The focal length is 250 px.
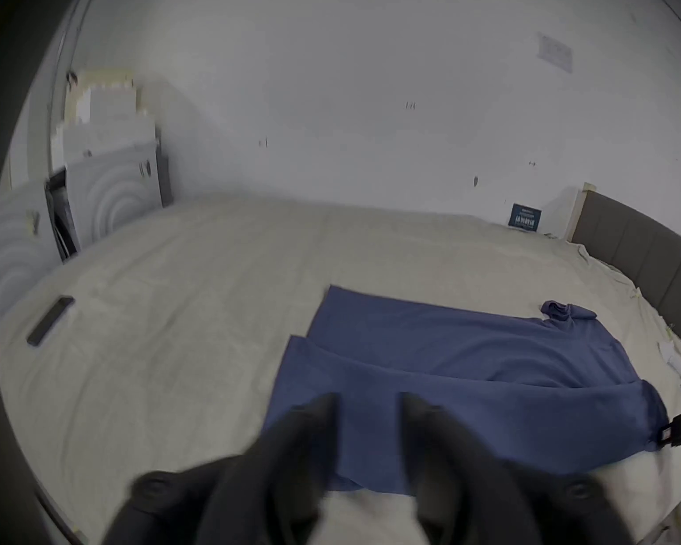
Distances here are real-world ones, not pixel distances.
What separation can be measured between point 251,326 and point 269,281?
12.7cm

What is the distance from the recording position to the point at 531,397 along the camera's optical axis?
0.797ft

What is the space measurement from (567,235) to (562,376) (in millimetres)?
1135

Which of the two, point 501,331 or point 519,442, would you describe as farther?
point 501,331

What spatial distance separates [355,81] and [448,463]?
1195 millimetres

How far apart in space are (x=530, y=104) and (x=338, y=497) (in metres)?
1.424

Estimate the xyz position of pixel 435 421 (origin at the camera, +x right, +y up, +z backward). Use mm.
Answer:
(33, -53, -74)

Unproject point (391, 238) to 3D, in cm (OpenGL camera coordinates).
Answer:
(14.6, 9.8, -70.5)

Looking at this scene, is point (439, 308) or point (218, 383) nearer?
point (218, 383)

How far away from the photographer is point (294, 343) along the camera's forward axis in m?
0.336

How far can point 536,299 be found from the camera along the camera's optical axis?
45.2cm

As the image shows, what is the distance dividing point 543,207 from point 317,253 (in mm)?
1156

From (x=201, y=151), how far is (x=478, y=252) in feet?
4.464

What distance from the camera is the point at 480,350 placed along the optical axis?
326 mm

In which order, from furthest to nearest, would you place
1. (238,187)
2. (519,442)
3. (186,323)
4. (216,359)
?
(238,187) > (186,323) > (216,359) > (519,442)

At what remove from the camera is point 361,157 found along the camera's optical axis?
102.9cm

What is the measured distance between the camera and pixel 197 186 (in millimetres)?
1205

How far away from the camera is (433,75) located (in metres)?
0.797

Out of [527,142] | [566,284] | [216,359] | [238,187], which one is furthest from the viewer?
[238,187]

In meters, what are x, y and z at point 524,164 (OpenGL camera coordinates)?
(0.836, 0.525, -0.885)

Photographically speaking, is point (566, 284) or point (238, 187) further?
point (238, 187)

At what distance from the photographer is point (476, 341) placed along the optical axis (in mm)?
342

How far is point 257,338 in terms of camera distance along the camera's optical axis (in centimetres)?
34.4
